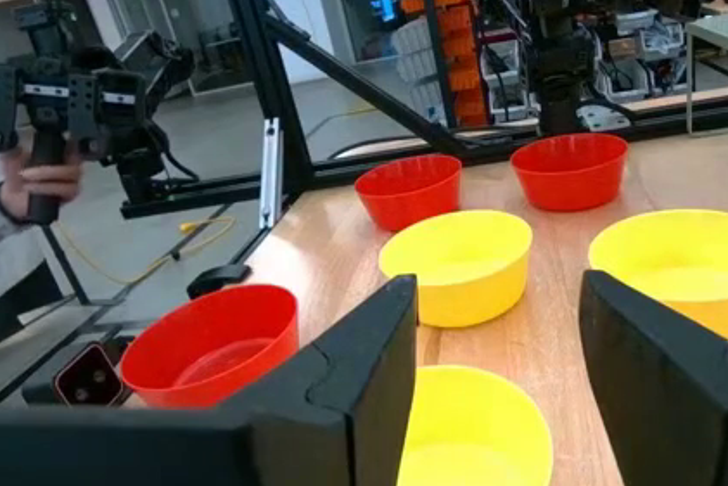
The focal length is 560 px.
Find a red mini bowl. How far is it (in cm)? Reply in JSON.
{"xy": [562, 175], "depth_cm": 52.6}
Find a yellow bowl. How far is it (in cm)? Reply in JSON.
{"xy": [704, 258], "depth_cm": 40.4}
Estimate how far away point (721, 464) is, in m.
0.061
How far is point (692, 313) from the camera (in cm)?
31.6
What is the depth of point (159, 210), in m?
0.808
